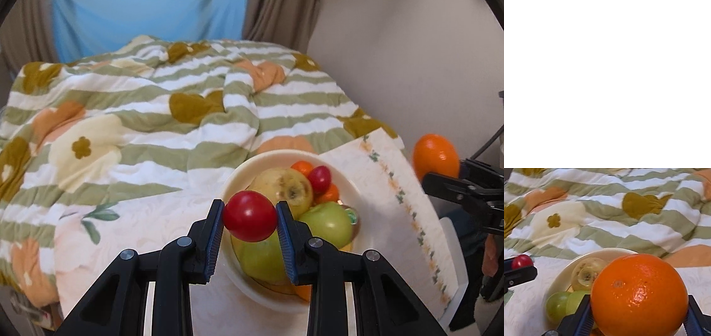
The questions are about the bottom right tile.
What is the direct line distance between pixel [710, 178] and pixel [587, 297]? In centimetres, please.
74.6 centimetres.
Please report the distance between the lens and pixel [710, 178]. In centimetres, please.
62.6 centimetres.
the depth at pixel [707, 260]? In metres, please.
0.422 metres.
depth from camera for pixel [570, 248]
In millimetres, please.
659 millimetres.
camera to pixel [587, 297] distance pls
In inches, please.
4.5 inches.
